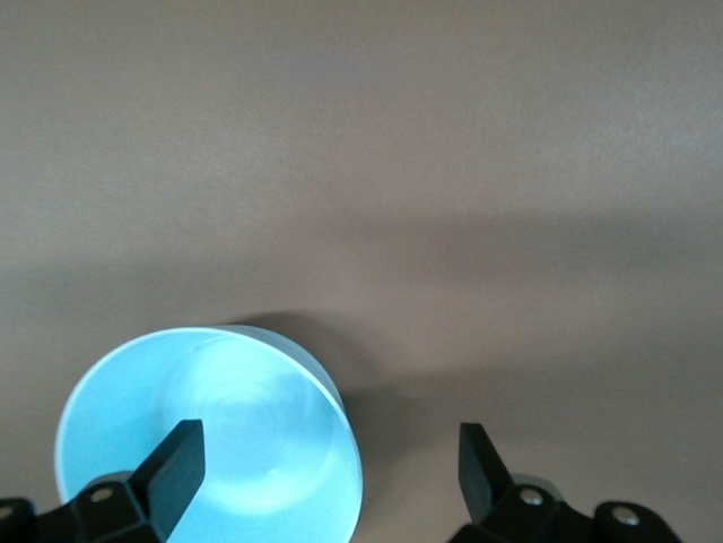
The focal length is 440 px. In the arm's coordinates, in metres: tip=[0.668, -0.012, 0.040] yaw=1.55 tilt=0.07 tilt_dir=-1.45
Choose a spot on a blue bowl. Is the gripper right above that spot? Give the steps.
Blue bowl: pixel (282, 481)
Going straight down, the gripper lands at: (345, 391)
Gap right in the image ≈ -0.030 m
Gap up in the image ≈ -0.044 m
Image right, in the arm's axes = (cos(yaw), sin(yaw)) = (cos(1.55), sin(1.55)) = (0.021, 1.000)
Image up, in the arm's axes = (-sin(yaw), cos(yaw)) = (-1.000, 0.021)
Move = gap right × image right + gap up × image up = -0.030 × (0.021, 1.000) + (-0.044) × (-1.000, 0.021) = (0.043, -0.031) m
New position = tip + move = (0.668, -0.012) + (0.043, -0.031) = (0.711, -0.043) m
Distance to move = √(0.043² + (-0.031)²) = 0.053 m
Lined up (within 0.02 m)? 0.053 ≥ 0.02, so no
